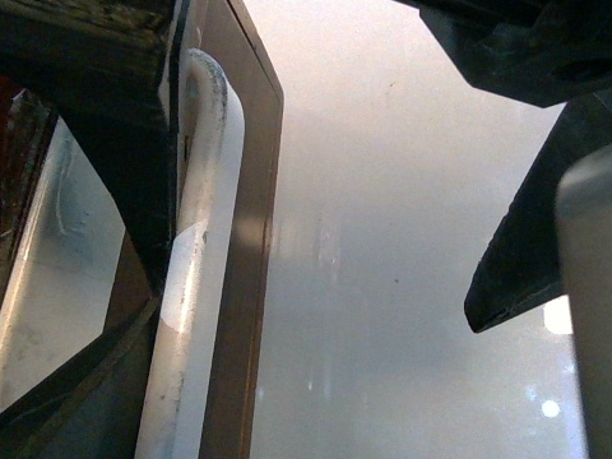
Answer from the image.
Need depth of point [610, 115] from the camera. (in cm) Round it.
10 cm.
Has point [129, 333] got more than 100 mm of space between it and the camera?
No.
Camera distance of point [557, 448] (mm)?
221 mm.
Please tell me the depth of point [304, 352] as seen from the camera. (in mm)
266 mm.
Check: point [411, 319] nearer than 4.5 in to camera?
No.
